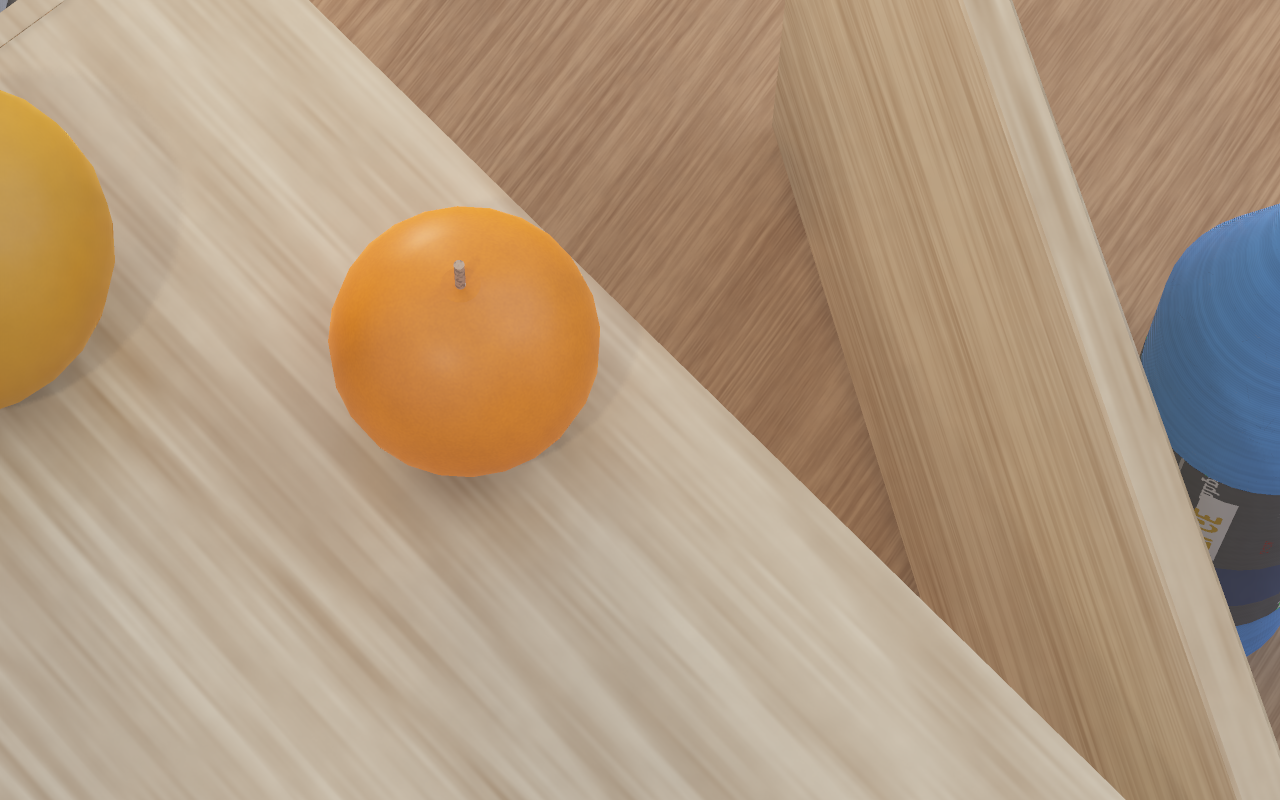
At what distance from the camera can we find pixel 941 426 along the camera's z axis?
3.308 feet

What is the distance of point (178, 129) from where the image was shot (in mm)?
845

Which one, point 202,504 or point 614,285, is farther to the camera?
point 614,285

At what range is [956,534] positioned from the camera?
1.022m

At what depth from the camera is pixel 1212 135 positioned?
1184 mm

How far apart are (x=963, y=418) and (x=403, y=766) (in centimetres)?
26.6

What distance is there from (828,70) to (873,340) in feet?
0.304

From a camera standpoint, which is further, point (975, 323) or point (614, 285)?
point (614, 285)

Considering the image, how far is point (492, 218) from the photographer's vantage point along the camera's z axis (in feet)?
2.545

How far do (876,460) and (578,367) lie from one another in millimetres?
370

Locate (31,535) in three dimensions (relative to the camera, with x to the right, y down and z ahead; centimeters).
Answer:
(-14.9, 3.3, 79.7)

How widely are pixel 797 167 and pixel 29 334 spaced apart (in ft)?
1.442

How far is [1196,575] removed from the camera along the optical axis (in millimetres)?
797

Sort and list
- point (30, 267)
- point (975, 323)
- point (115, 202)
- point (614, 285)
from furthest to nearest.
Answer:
point (614, 285), point (975, 323), point (115, 202), point (30, 267)

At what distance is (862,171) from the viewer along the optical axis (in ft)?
3.412

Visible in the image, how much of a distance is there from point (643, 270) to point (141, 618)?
1.317 feet

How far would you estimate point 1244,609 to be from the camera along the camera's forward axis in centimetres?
104.7

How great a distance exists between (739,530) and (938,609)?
0.289 m

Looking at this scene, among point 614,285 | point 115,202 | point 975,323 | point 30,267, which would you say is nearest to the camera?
point 30,267

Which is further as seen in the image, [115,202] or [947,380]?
[947,380]

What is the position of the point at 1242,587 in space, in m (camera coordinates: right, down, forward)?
(0.190, 0.059, 1.028)

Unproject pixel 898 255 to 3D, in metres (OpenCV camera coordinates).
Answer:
(0.081, -0.045, 1.014)

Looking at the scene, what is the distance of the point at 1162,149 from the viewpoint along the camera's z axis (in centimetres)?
118.2
